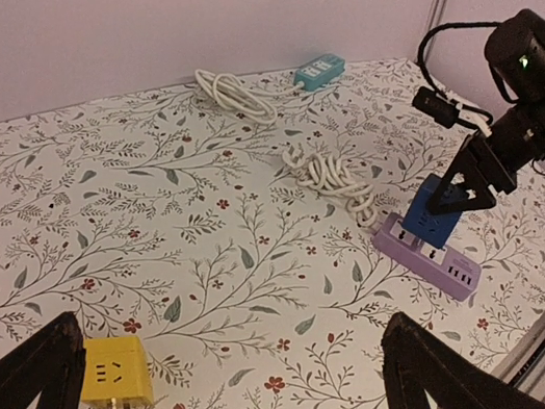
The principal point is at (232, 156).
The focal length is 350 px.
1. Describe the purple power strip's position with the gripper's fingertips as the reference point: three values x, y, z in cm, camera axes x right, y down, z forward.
(27.4, 9.1, 28.8)
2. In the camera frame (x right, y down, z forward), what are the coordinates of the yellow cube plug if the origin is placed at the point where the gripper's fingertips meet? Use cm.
(-10.0, 13.2, 16.3)
